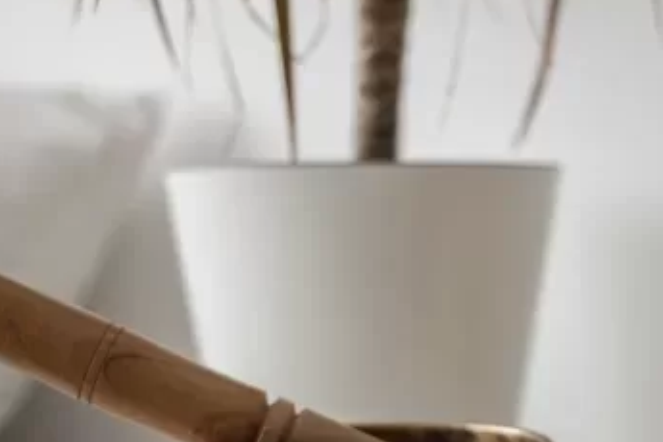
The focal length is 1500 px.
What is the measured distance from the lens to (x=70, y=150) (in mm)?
1043

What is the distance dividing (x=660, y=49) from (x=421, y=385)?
0.27 metres

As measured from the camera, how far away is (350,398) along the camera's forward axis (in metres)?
0.79

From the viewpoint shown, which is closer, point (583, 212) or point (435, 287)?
point (435, 287)

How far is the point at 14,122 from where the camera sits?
1061 millimetres

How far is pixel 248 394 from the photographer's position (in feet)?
1.86

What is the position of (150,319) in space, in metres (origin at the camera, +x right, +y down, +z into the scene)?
(-0.14, 0.08, 1.16)

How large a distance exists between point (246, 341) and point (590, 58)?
296 mm

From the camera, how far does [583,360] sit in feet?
3.10

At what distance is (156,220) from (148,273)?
0.14ft

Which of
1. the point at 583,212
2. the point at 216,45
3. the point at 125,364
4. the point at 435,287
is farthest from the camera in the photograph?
the point at 216,45

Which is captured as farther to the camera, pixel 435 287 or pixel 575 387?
pixel 575 387

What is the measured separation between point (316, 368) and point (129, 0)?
490 millimetres

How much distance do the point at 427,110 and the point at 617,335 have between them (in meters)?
0.21

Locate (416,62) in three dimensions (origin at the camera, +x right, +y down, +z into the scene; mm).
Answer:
(58, -108, 1027)

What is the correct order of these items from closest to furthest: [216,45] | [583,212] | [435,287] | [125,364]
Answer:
[125,364]
[435,287]
[583,212]
[216,45]

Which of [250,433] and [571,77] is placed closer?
[250,433]

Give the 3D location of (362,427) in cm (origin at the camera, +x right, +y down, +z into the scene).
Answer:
(1, 9, 63)

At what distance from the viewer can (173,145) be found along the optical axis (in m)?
1.16

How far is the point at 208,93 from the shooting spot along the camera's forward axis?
1143 mm

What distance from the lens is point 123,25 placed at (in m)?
1.19

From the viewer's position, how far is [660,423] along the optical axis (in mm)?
910

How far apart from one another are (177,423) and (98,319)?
0.05m
